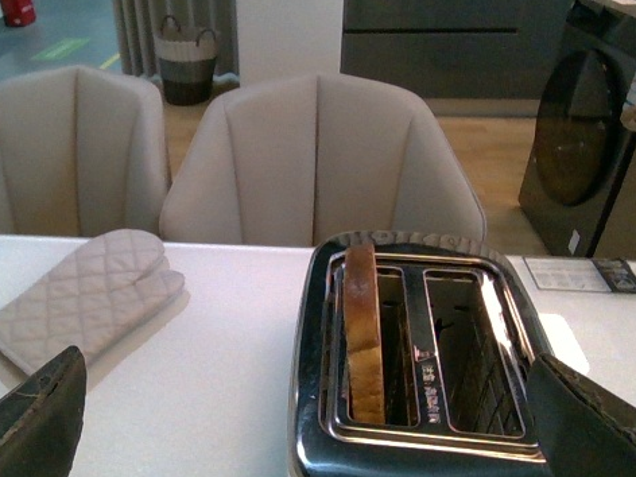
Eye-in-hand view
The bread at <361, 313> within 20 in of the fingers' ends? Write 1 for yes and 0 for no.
1
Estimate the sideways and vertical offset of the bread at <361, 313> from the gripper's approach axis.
1.9 in right, 4.5 in down
